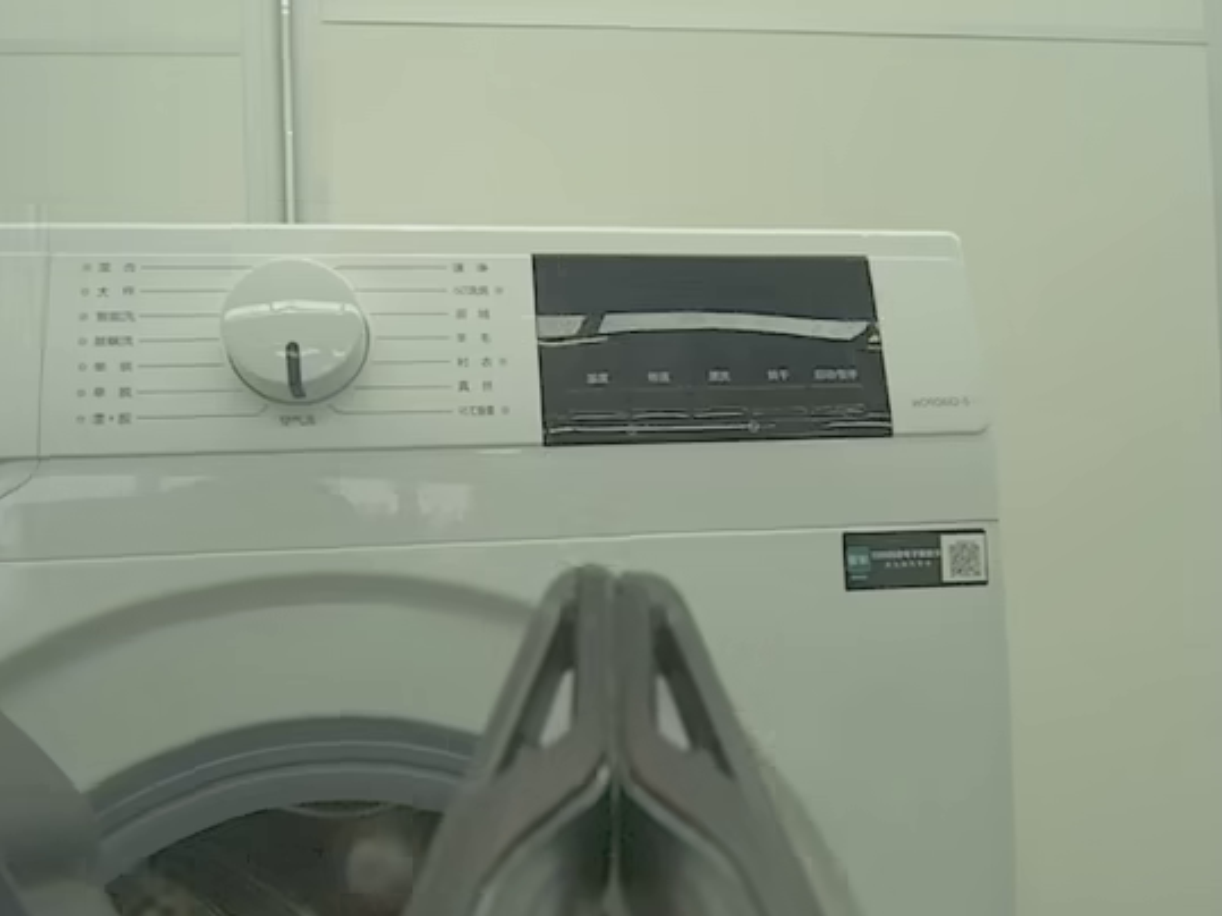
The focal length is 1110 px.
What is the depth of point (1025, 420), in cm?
97.7
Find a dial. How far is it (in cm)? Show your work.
Location: (291, 332)
Opposite edges: (252, 268), (335, 392)
Span in the image = √((335 - 252)² + (392 - 268)²) = 149 px
Actual span ≈ 5.3 cm
Depth = focal length · actual span / span in the image = 1110 · 5.3 / 149 = 39.5 cm
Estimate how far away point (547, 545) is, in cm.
40.7
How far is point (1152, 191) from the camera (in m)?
0.980
